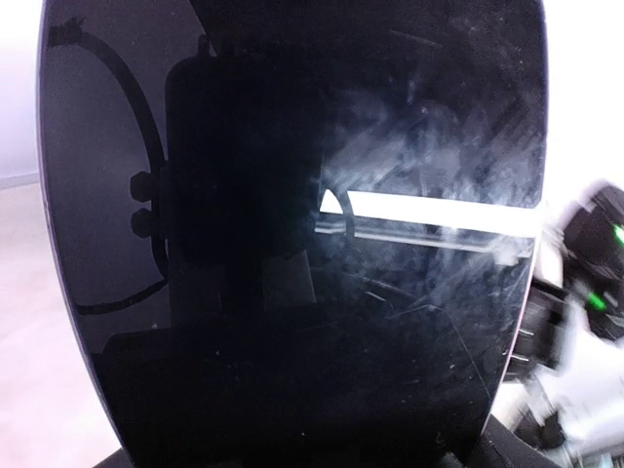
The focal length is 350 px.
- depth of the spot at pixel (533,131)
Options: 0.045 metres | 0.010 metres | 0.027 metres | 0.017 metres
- 0.045 metres
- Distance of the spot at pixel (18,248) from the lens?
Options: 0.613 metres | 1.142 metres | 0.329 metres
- 0.329 metres
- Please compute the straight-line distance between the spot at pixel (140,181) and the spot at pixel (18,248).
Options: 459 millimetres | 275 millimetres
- 459 millimetres
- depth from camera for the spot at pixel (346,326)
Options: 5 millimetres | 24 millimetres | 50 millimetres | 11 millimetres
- 50 millimetres
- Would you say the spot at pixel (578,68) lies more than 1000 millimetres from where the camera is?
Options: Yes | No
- No
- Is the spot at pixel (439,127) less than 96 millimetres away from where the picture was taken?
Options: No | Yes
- Yes
